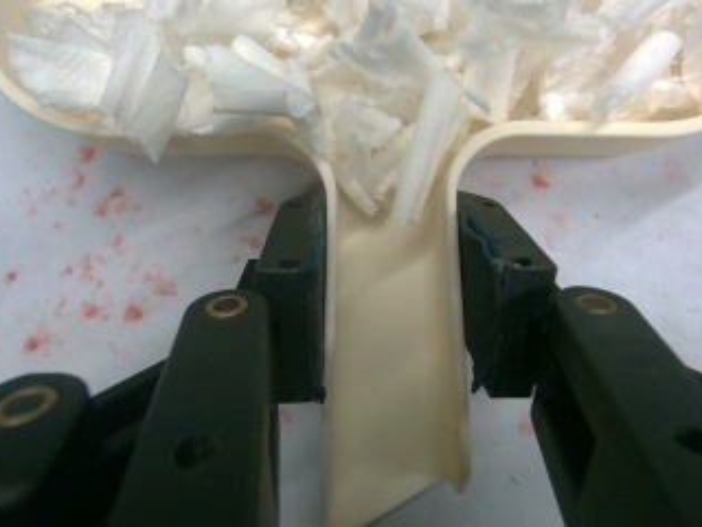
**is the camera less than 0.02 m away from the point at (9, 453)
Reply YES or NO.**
NO.

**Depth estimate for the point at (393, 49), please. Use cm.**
8.7 cm, roughly.

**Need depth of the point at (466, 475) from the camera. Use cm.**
8.5 cm or so.

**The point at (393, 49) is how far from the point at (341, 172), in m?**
I get 0.025 m.

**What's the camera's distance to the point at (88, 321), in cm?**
It's about 11.3 cm away.

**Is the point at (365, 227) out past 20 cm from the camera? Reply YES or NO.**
NO.

